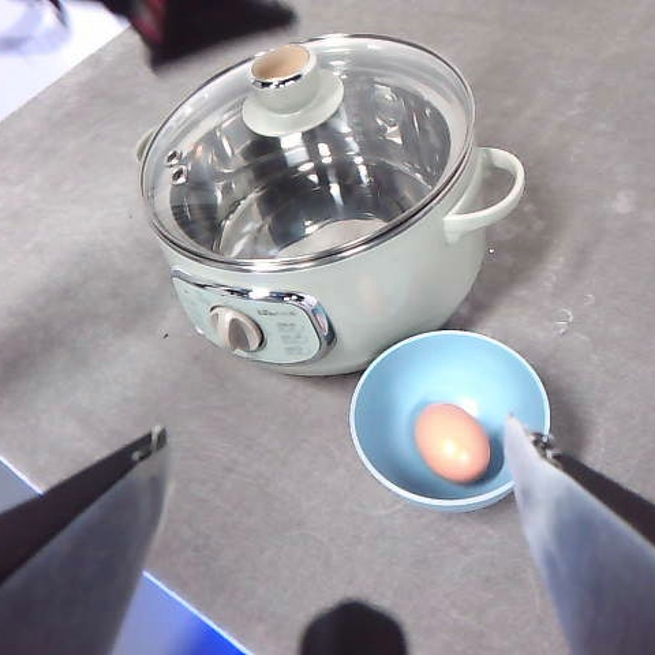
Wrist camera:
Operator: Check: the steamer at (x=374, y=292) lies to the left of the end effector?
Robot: No.
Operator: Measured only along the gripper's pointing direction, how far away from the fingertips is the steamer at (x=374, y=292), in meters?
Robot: About 0.254 m, forward only.
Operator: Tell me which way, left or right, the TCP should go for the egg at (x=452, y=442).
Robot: Easy: right.
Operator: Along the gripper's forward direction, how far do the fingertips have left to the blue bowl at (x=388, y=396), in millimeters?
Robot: Roughly 253 mm.
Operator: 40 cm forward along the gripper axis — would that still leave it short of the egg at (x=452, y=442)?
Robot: No.
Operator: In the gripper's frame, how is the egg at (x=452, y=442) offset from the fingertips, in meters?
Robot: Using the gripper's own axes, the move from the fingertips to the egg at (x=452, y=442) is 0.067 m right, 0.132 m down and 0.212 m forward.
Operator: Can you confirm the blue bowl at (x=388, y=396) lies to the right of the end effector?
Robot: Yes.
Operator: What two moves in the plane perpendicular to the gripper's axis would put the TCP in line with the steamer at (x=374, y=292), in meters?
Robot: The gripper should go 0.020 m right and 0.048 m down.
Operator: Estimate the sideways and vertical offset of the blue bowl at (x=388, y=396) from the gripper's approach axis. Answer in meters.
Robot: You'd move 0.031 m right and 0.121 m down.
